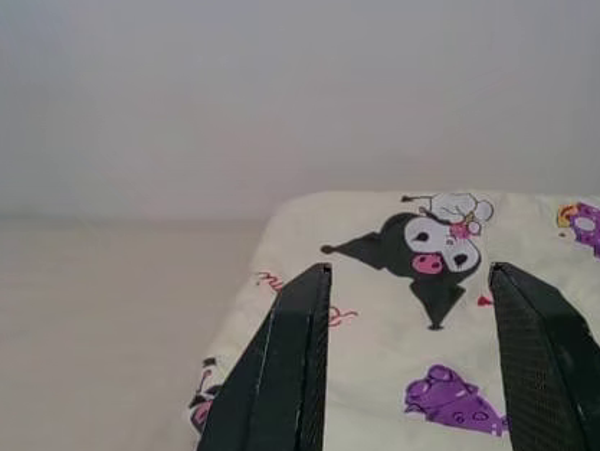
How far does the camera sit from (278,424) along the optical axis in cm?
7.3

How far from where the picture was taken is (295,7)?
2.805ft

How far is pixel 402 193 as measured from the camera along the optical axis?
86.7 cm

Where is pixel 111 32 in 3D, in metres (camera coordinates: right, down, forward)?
(-0.289, -0.298, 0.912)

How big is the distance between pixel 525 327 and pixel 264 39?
852 millimetres

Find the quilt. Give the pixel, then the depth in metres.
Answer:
(466,375), 0.580 metres

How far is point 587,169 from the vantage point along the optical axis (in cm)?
88.5

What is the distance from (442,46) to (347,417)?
0.592 meters

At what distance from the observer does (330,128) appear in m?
0.926

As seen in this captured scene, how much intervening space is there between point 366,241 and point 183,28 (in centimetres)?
42.9

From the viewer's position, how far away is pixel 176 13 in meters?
0.885

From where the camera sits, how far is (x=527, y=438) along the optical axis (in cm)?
8.6

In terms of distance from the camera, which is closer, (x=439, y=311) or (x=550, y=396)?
(x=550, y=396)

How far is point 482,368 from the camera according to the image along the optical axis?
1.931 ft

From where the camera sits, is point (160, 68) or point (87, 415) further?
point (160, 68)

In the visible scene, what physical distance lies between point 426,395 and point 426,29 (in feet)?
1.763

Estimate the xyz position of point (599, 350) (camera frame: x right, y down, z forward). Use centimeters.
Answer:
(4.2, 1.7, 7.8)

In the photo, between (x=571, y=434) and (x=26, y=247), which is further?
(x=26, y=247)
